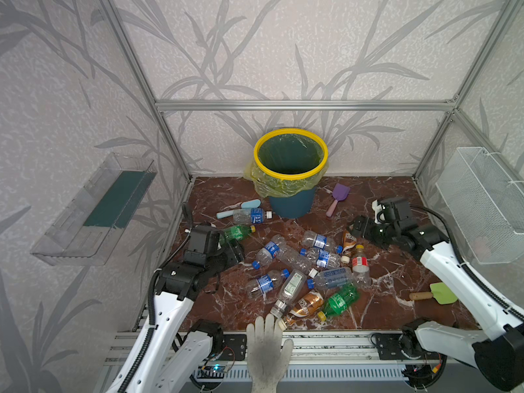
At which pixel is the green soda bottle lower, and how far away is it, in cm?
(337, 305), 78.2 cm
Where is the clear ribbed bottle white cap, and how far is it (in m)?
(289, 256), 0.880 m
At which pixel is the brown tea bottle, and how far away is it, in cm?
(312, 303), 79.0 cm
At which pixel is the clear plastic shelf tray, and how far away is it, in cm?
(101, 212), 68.2 cm
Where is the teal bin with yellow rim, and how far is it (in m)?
(288, 162), 1.075 m
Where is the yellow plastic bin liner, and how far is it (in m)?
(268, 186), 0.879 m
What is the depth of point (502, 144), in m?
0.788
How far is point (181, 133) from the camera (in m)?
1.085
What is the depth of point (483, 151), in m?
0.813
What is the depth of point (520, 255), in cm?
69.0
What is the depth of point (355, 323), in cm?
80.3
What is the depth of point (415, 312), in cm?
82.6
